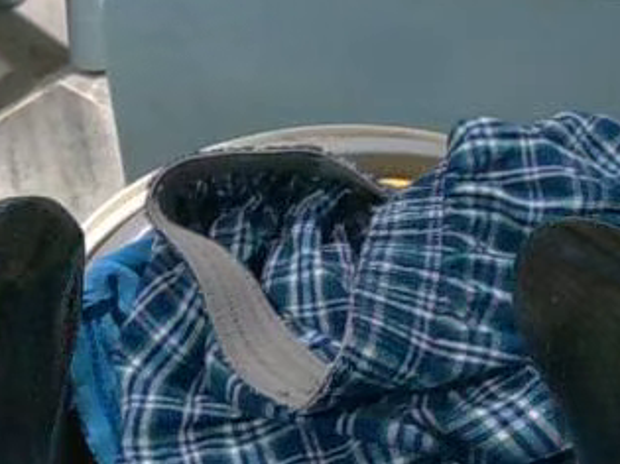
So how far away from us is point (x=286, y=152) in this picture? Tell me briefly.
Looking through the camera, point (x=286, y=152) is about 32.5 cm away.
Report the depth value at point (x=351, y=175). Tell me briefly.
The z-distance from the camera to point (x=351, y=175) is 32.3 cm.
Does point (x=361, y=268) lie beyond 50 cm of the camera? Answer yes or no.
no
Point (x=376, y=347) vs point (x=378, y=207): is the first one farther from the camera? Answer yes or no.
no
